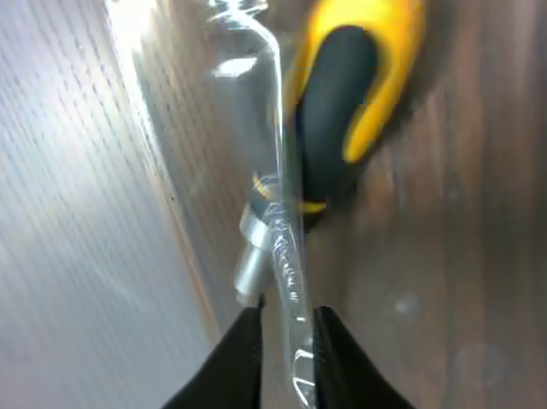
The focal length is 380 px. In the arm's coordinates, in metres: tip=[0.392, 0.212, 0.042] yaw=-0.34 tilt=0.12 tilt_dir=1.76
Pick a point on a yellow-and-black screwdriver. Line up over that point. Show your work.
Yellow-and-black screwdriver: pixel (360, 45)
Going straight down, the gripper lands at: (294, 244)
Error right in the image ≈ 0.017 m
Error up in the image ≈ 0.070 m
Image right, in the arm's axes = (cos(yaw), sin(yaw)) = (cos(-0.34), sin(-0.34)) = (0.943, -0.333)
Image up, in the arm's axes = (-sin(yaw), cos(yaw)) = (0.333, 0.943)
Move = error right × image right + error up × image up = 0.017 × (0.943, -0.333) + 0.070 × (0.333, 0.943) = (0.039, 0.060) m
Goal = tip + move = (0.392, 0.212) + (0.039, 0.060) = (0.431, 0.272) m
Length of the move = √(0.039² + 0.060²) = 0.072 m
Lined up before moving (within 0.02 m)? 0.072 ≥ 0.02, so no
